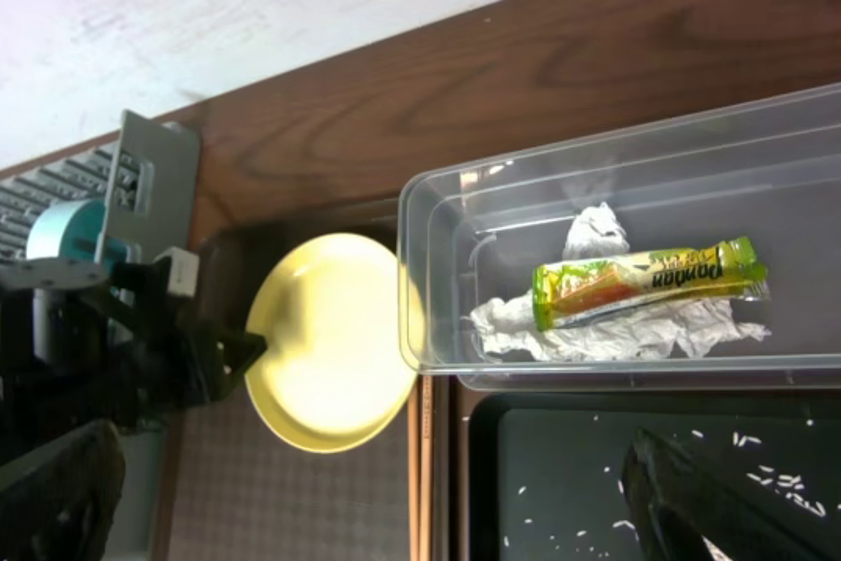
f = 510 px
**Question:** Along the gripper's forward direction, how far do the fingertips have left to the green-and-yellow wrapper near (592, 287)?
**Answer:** approx. 22.8 centimeters

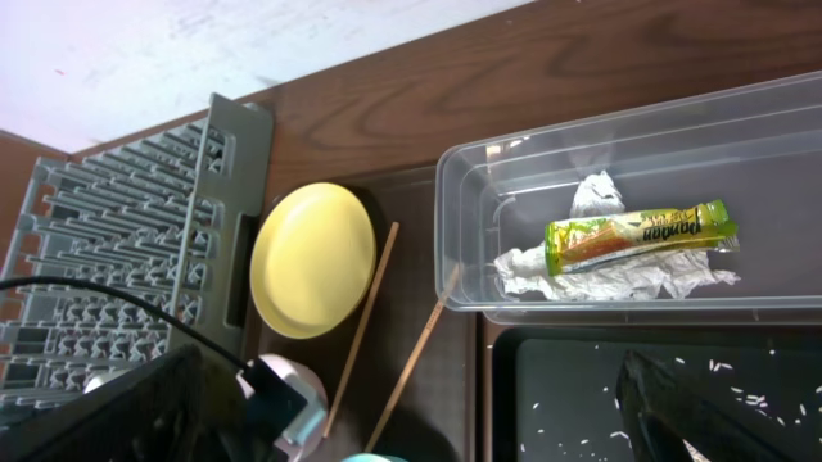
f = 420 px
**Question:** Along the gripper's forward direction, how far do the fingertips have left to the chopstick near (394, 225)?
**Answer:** approx. 35.6 centimeters

